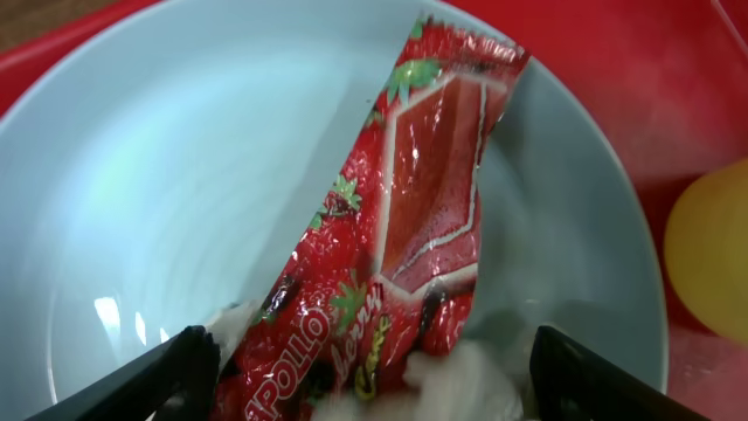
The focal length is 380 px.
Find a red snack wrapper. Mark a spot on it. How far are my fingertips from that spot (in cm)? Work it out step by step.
Where the fingertips would meet: pixel (370, 346), depth ≈ 9.5 cm
Red snack wrapper: pixel (367, 303), depth ≈ 8.4 cm
Forward = object depth − fingertip depth = 8.4 − 9.5 = -1.1 cm
Right of the fingertips ≈ 0.0 cm
Down from the fingertips ≈ -1.3 cm
Distance = √(forward² + right² + down²) = √((-1.1)² + 0.0² + (-1.3)²) = 1.7 cm
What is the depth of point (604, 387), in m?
0.07
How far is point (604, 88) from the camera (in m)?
0.13
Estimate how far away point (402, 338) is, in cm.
8.6
